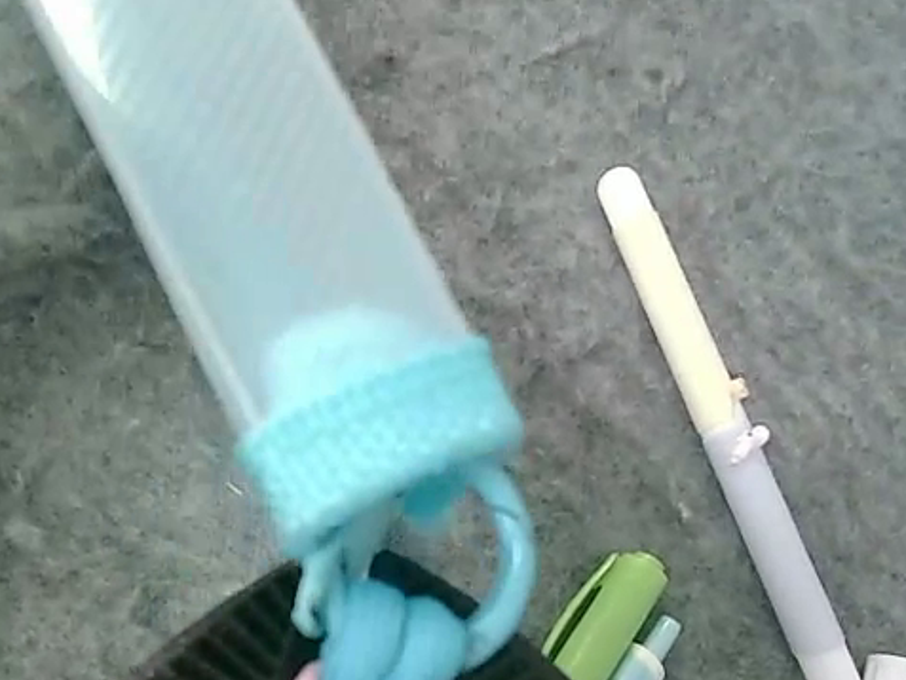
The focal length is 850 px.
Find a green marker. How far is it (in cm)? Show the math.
Location: (597, 627)
Opposite edges: (576, 597), (635, 634)
Span in pixels = √((635 - 576)² + (634 - 597)²) = 70 px
Real span ≈ 1.5 cm
Depth = focal length × real span / span in pixels = 850 × 1.5 / 70 = 18.2 cm
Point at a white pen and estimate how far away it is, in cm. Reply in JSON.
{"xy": [715, 397], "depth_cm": 21.0}
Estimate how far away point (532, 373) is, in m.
0.213
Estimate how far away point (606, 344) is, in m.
0.218
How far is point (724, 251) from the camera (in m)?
0.229
